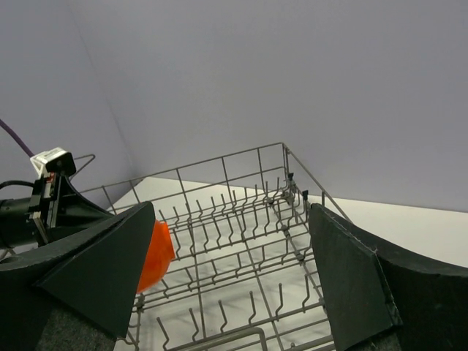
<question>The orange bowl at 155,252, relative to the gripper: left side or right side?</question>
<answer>left</answer>
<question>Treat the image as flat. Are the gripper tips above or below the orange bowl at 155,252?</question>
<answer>above</answer>
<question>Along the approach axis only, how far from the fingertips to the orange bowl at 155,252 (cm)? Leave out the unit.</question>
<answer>7.3</answer>
